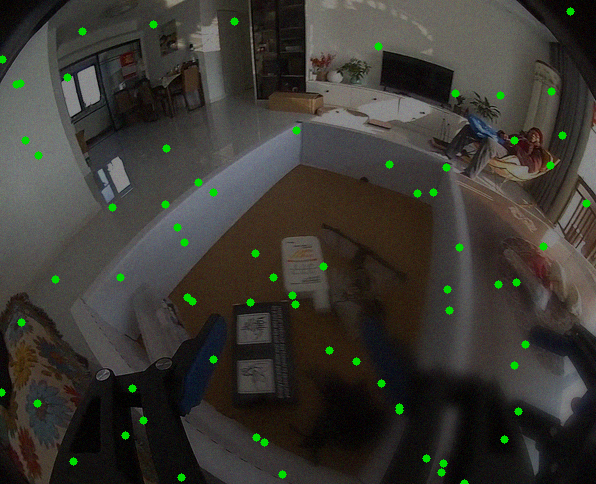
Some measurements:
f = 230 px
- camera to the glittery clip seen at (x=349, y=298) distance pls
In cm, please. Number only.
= 23.5
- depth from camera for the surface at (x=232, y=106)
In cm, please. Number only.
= 290.3
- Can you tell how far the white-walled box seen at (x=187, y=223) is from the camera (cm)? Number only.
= 25.0
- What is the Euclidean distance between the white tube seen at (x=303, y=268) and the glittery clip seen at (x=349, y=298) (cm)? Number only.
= 6.0
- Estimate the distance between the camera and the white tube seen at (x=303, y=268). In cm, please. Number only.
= 25.8
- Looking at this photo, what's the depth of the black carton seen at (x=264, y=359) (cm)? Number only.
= 18.3
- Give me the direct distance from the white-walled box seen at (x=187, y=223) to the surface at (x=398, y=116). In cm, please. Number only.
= 283.3
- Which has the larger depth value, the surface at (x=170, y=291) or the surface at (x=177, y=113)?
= surface at (x=177, y=113)
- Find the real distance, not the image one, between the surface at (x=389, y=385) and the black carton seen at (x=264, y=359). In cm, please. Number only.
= 13.3
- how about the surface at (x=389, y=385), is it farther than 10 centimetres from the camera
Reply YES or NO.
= NO
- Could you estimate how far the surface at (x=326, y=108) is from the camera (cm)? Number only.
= 237.4
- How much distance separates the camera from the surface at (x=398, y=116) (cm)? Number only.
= 212.1
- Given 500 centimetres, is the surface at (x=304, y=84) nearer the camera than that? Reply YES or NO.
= YES
